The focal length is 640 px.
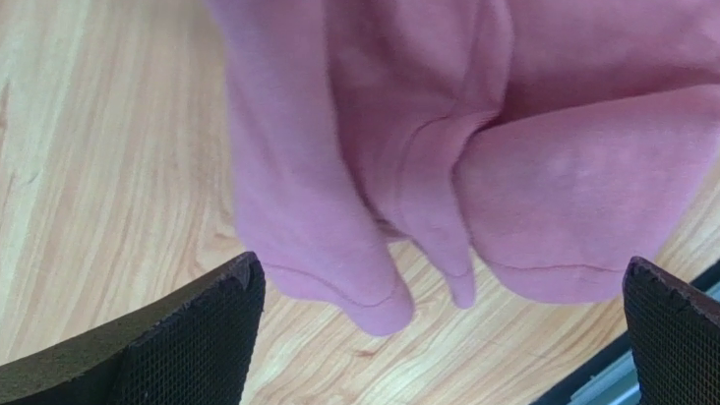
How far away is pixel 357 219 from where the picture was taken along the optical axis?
180 mm

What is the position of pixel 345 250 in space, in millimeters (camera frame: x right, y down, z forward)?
(-3, 14, 186)

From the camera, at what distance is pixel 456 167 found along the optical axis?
181 mm

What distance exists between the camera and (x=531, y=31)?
18.4cm

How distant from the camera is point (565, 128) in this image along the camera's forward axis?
0.548 ft

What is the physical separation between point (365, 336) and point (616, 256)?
0.428ft

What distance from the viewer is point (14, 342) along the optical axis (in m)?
0.314

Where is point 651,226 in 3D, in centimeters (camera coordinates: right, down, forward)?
(8.5, 0.7, 17.6)

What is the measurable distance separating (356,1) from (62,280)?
7.18 inches

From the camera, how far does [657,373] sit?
0.387ft

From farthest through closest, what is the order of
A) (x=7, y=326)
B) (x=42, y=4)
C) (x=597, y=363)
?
(x=7, y=326)
(x=597, y=363)
(x=42, y=4)

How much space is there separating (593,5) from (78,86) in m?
0.163

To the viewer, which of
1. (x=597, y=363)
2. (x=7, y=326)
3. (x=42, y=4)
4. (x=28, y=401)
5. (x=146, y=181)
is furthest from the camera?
(x=7, y=326)

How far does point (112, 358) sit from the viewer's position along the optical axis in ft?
0.299

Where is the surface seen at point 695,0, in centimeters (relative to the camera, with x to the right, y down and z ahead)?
(9.5, -5.8, 16.9)

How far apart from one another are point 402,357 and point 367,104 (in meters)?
0.145

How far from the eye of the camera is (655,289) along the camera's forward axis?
120 mm

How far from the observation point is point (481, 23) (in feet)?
0.594

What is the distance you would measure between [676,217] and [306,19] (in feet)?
0.377

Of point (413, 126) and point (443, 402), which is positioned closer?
point (413, 126)

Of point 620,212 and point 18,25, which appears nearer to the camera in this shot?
point 620,212

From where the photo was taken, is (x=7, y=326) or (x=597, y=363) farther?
(x=7, y=326)

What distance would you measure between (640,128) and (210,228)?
0.533ft
